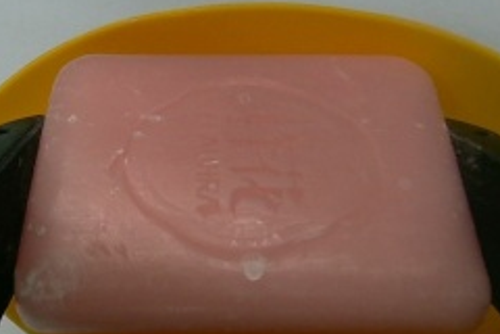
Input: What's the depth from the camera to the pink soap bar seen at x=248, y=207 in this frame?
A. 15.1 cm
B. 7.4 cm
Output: B. 7.4 cm
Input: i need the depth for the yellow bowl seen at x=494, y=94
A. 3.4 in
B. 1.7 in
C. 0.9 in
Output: A. 3.4 in
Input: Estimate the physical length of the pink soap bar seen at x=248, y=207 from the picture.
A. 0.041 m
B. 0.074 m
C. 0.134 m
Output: B. 0.074 m
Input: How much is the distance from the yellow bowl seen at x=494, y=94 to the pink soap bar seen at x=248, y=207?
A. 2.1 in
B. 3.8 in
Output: A. 2.1 in
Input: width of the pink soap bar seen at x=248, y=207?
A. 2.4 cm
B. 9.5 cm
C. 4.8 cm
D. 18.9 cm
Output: C. 4.8 cm
